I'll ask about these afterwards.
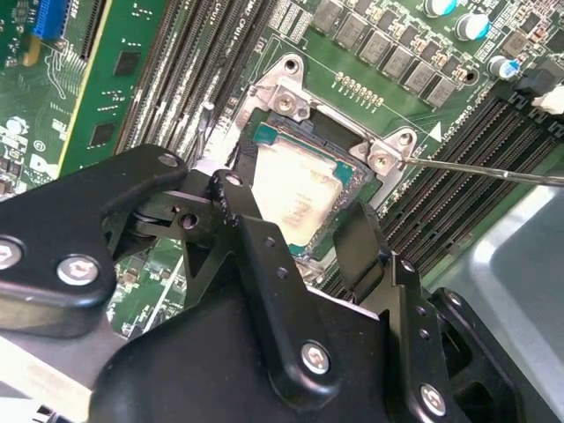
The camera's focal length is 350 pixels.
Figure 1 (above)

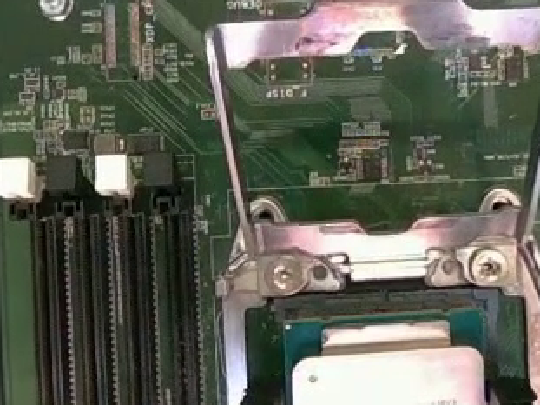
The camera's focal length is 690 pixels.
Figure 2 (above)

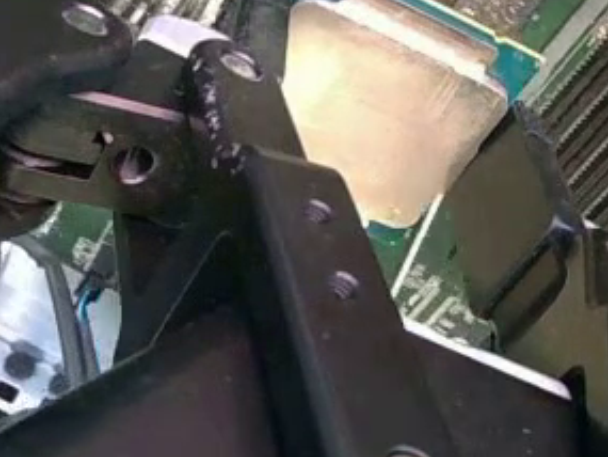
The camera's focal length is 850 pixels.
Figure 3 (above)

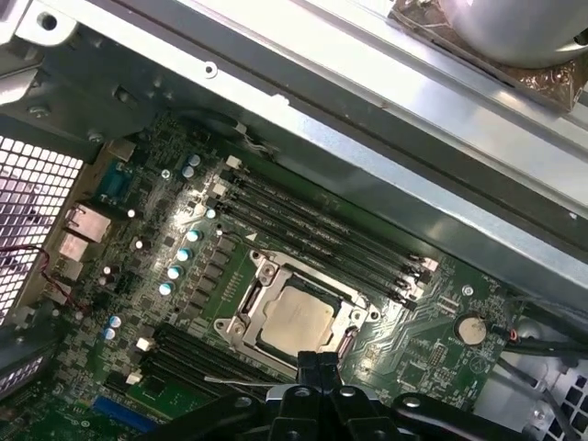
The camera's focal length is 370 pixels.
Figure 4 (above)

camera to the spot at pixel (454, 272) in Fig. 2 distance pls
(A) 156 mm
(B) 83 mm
A
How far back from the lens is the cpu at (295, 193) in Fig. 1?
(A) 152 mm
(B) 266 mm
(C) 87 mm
A
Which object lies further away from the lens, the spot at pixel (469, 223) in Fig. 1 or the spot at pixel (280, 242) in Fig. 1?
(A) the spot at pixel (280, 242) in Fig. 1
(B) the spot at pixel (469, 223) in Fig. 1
B
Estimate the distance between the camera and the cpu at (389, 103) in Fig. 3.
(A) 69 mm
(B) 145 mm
B
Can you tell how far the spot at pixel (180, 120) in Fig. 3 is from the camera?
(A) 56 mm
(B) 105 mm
B
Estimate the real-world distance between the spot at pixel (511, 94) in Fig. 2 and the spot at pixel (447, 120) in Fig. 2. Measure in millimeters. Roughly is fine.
16 mm
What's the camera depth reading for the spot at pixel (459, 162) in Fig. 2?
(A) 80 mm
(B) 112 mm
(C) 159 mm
C
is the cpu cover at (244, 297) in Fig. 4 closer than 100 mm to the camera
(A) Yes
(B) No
B
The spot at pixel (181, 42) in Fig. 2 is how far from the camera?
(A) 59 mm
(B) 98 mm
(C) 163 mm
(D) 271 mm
C
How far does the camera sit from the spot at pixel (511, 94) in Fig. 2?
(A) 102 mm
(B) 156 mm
B
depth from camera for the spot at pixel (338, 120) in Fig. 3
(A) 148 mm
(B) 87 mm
A
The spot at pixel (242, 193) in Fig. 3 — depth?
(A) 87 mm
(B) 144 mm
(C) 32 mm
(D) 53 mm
A
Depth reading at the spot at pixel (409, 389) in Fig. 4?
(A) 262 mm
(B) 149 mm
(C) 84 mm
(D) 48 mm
A
